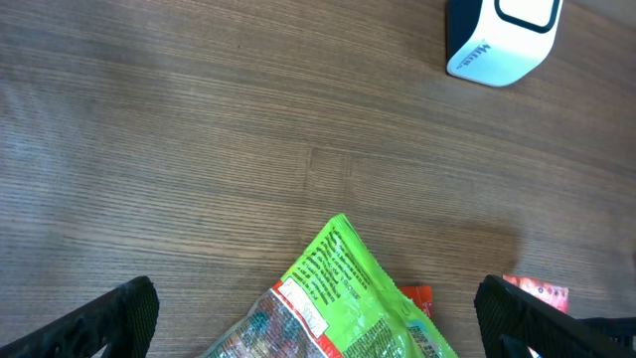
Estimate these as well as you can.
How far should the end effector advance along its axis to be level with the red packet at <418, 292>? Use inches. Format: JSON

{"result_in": 5.2}

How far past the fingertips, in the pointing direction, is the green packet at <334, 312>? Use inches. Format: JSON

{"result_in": 3.6}

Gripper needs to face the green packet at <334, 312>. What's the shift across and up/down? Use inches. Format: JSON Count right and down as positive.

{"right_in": 0.4, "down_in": 4.4}

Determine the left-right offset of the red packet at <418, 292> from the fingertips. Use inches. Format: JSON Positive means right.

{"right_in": 3.3}

